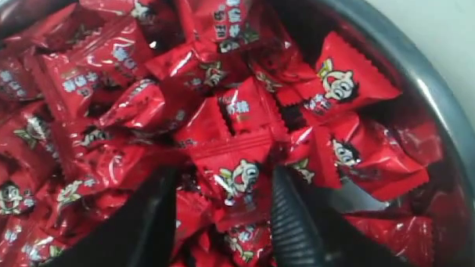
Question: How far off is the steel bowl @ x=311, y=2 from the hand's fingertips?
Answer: 6.6 centimeters in a straight line.

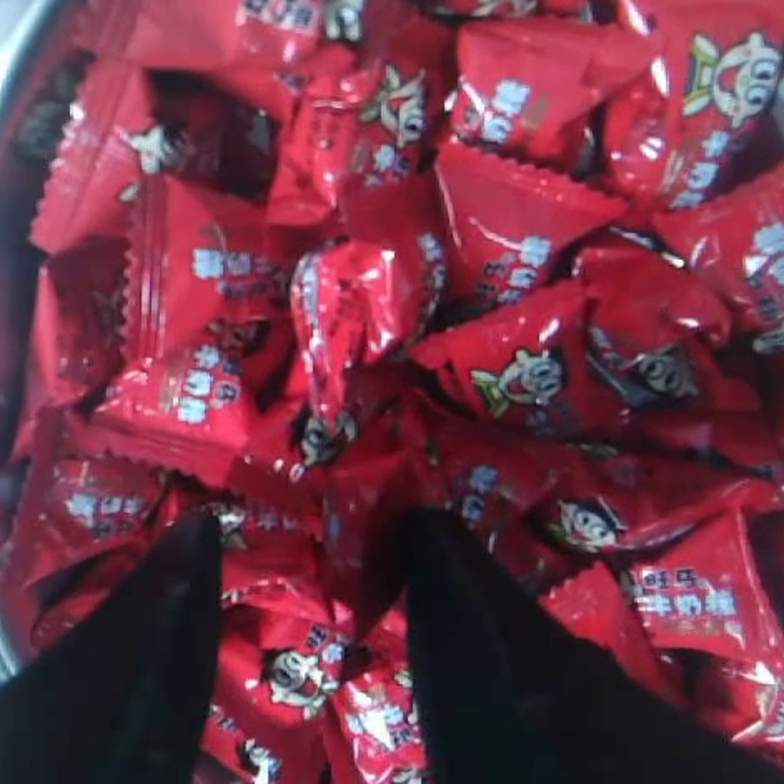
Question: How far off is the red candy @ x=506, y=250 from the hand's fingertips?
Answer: 5.6 centimeters in a straight line.

